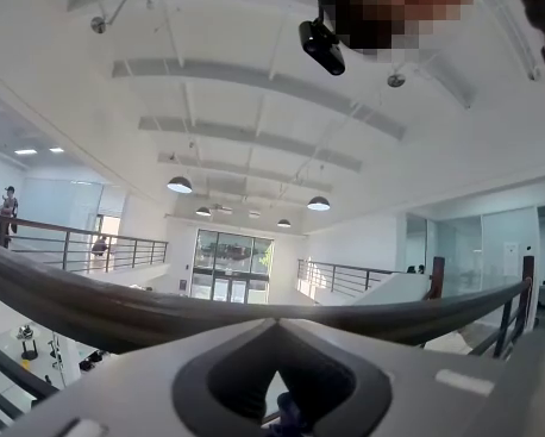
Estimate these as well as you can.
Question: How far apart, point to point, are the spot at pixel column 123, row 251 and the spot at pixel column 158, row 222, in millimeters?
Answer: Close to 1760 mm.

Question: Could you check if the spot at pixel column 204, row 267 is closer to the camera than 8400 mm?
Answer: yes

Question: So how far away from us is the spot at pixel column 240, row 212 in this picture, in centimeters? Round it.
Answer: I'd estimate 574 cm.

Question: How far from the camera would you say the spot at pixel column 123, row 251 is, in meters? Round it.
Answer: Somewhere near 3.20 m.

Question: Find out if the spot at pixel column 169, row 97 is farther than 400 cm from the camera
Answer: no

